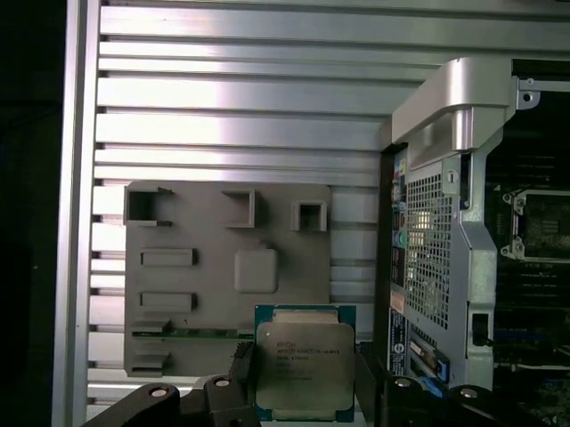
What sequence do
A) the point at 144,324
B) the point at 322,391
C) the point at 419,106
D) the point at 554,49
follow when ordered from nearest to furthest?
the point at 322,391 < the point at 419,106 < the point at 144,324 < the point at 554,49

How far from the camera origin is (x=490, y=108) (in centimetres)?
21.7

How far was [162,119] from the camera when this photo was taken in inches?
15.11

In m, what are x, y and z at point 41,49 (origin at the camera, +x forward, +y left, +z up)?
(1.199, 0.834, 0.582)

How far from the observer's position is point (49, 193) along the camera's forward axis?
1.205 metres

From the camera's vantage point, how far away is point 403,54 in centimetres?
38.4

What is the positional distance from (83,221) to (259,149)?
0.681 ft

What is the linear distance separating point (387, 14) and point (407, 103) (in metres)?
0.162

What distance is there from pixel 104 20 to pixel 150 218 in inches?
8.86

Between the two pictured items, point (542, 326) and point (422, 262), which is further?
point (542, 326)

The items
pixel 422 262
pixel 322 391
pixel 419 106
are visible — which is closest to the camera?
pixel 322 391

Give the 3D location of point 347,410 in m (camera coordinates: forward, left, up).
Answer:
(0.155, -0.028, -0.085)

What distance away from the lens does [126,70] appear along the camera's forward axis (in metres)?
0.385

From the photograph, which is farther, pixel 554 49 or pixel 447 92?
pixel 554 49

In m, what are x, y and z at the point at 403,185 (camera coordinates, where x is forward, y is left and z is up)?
(0.335, -0.114, 0.031)

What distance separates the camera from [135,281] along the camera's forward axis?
37.4 centimetres

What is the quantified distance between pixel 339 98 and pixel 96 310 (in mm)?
351

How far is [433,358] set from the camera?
0.864 ft

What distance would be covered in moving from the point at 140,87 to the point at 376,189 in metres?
0.281

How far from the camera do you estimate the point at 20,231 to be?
1201 mm

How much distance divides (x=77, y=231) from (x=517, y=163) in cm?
47.5

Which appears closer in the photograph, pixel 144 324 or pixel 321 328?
pixel 321 328

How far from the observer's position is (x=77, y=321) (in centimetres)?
38.0
